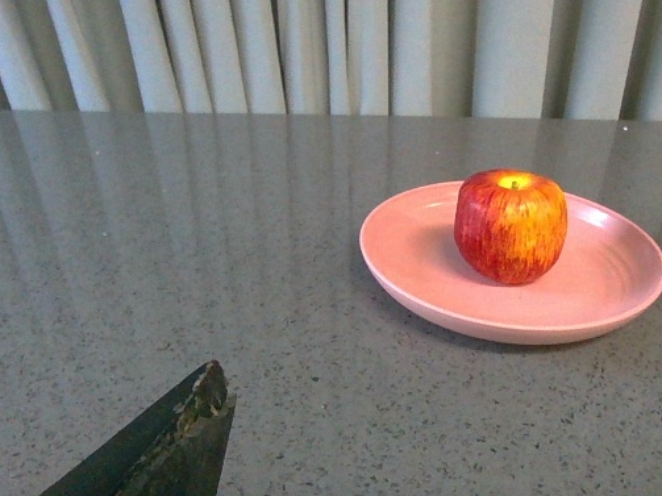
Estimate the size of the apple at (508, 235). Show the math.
Physical size ≈ 7.0 cm
Opposite edges: (501, 283), (519, 170)
Apparent size = √((519 − 501)² + (283 − 170)²) = 114 px
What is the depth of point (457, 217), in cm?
32.6
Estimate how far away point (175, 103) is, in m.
0.72
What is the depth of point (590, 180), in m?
0.53
